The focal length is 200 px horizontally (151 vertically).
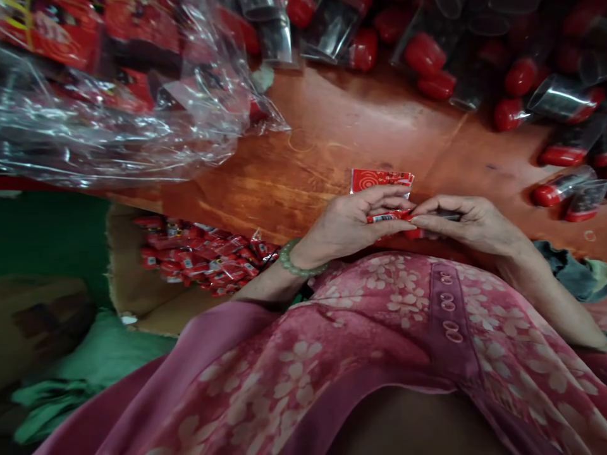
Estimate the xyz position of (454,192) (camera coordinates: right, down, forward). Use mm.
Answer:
(185, -61, 212)

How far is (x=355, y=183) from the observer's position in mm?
241

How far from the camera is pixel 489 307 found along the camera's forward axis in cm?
14.4

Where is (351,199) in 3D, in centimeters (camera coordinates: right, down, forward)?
(4.2, -3.4, 18.0)

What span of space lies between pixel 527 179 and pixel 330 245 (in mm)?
267

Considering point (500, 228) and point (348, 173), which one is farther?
point (348, 173)

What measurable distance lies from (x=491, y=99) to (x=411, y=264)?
0.25m

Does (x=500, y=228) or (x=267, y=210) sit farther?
(x=267, y=210)

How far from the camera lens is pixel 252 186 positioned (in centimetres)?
29.2

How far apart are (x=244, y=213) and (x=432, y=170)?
253 millimetres

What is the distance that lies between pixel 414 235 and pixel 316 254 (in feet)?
0.35

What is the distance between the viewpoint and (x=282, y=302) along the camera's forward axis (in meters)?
0.28

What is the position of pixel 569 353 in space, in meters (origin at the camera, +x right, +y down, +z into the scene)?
(0.202, 0.135, 0.097)

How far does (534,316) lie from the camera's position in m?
0.14

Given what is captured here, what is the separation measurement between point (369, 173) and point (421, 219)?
9.9cm

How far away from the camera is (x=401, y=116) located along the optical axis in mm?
203

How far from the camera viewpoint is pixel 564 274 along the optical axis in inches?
6.81

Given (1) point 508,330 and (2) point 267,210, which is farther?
(2) point 267,210

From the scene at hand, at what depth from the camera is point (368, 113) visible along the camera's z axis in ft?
0.70

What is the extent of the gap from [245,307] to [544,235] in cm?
39.1

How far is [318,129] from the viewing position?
0.784ft
